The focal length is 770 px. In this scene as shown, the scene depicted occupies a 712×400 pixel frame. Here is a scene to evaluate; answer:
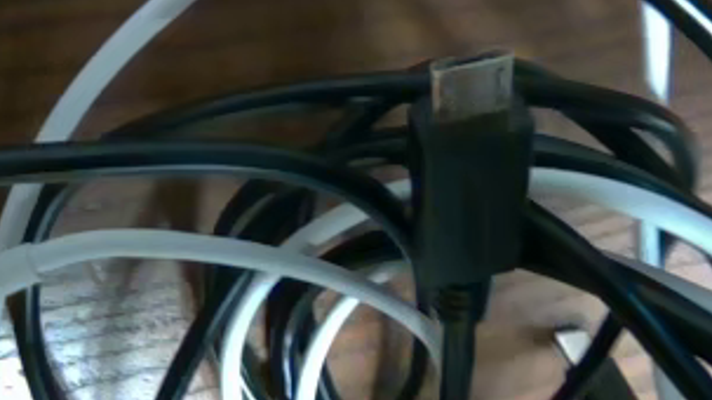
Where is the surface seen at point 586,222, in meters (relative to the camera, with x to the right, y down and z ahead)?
(0.041, 0.004, 0.147)

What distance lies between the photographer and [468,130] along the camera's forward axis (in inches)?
3.35

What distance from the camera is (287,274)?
96 millimetres

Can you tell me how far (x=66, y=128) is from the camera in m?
0.089

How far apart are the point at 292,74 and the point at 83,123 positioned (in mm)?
31

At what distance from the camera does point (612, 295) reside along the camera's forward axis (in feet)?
0.316

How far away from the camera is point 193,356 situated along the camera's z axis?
4.03 inches

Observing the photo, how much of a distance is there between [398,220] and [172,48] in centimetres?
3.9

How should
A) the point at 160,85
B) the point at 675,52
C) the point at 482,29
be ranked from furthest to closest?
1. the point at 675,52
2. the point at 482,29
3. the point at 160,85

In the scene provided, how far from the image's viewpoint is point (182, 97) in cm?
10.5

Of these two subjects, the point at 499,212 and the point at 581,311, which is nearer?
the point at 499,212

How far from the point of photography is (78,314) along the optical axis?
0.105 metres

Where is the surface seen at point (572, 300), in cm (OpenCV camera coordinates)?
(4.1, 2.0, 15.7)

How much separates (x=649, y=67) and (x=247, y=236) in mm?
83

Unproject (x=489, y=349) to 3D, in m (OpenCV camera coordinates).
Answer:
(0.025, 0.028, 0.150)

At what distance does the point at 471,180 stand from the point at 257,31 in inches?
1.58

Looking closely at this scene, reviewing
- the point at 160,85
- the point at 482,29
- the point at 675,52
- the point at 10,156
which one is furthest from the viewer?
the point at 675,52

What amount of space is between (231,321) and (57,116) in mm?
36

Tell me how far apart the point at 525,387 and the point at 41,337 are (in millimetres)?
98

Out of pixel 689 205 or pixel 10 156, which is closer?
pixel 10 156

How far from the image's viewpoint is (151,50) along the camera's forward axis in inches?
3.98

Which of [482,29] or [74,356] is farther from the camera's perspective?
[482,29]

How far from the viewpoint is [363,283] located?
100 mm
